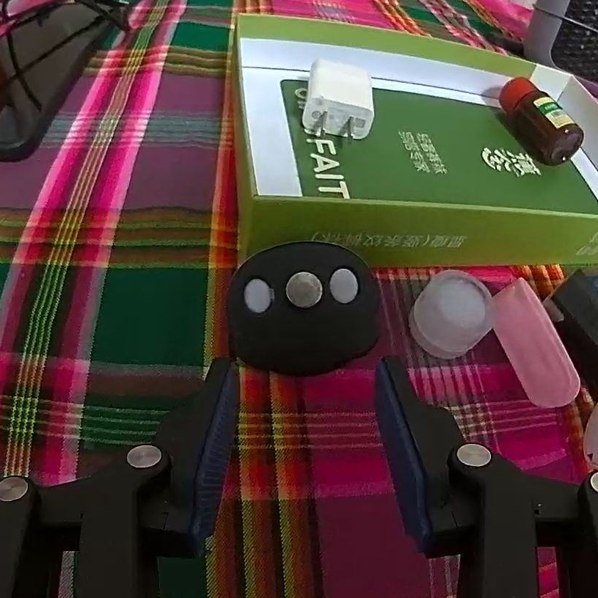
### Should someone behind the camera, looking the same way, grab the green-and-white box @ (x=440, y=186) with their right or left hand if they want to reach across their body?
left

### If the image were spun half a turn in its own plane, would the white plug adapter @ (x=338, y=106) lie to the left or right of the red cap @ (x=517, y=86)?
right

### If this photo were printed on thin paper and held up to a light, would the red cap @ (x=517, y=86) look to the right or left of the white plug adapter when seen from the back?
left

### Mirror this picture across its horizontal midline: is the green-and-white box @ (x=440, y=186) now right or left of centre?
right

